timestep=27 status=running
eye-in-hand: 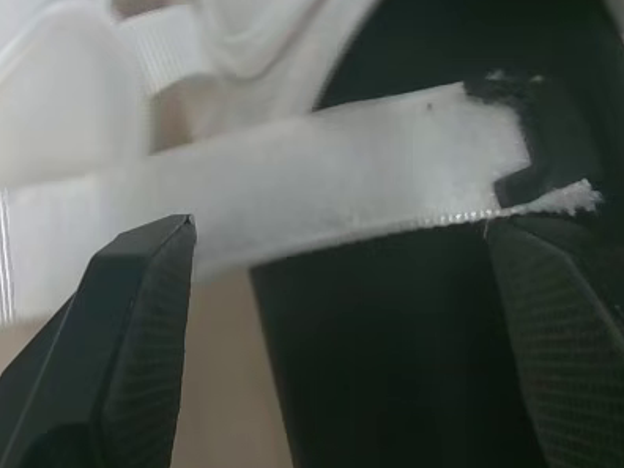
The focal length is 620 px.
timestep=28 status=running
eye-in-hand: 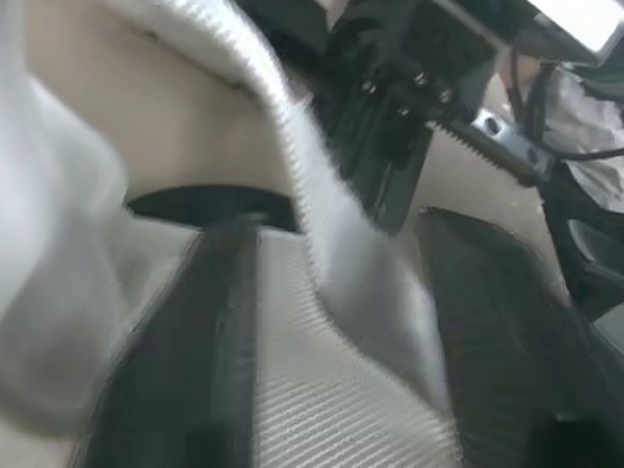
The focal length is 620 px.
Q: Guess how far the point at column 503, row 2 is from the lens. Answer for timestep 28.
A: 17.1 cm.
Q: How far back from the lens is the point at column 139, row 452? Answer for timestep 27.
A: 6.8 cm.
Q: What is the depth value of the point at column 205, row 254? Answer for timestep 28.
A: 7.7 cm.
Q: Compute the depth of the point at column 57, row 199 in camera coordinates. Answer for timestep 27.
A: 12.2 cm.
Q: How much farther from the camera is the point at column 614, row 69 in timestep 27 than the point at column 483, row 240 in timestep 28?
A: 2.1 cm.
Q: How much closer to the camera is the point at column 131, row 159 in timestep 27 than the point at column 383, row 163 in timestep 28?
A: 7.5 cm.
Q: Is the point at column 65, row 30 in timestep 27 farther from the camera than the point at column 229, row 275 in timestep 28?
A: Yes.
